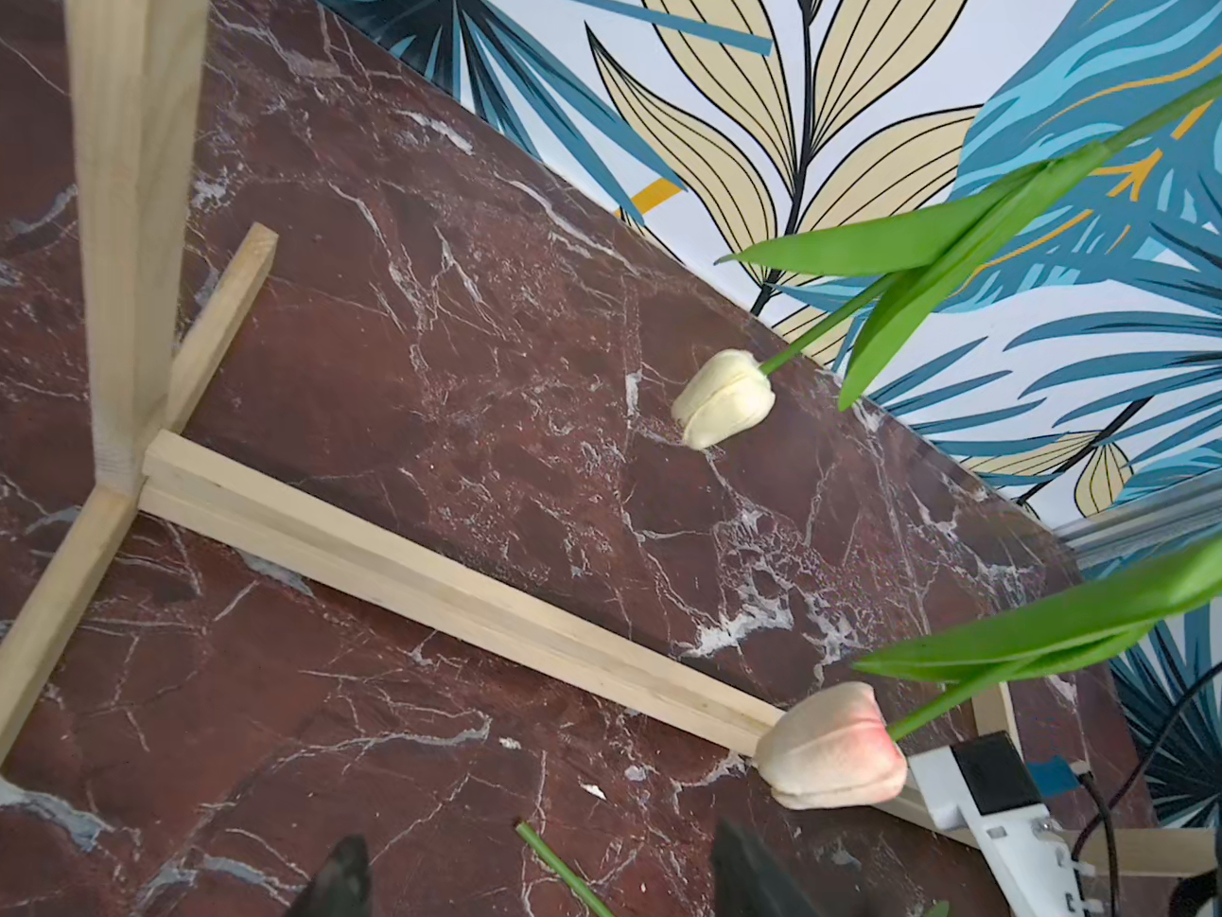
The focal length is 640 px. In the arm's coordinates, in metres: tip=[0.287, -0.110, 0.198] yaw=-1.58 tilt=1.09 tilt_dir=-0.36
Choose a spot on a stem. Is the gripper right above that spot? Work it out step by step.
Stem: at (588, 896)
Where the gripper would land: (262, 871)
Offset right in the image ≈ 0.141 m
Offset up in the image ≈ -0.009 m
Image right, in the arm's axes = (cos(yaw), sin(yaw)) = (cos(-1.58), sin(-1.58)) = (-0.009, -1.000)
Image up, in the arm's axes = (-sin(yaw), cos(yaw)) = (1.000, -0.009)
Move = offset right * image right + offset up * image up = 0.141 * (-0.009, -1.000) + (-0.009) * (1.000, -0.009) = (-0.010, -0.141) m
Target = tip + move = (0.287, -0.110) + (-0.010, -0.141) = (0.277, -0.251) m
Distance to move = sqrt((-0.010)^2 + (-0.141)^2) = 0.141 m
Lined up (within 0.02 m)? 0.141 >= 0.02, so no
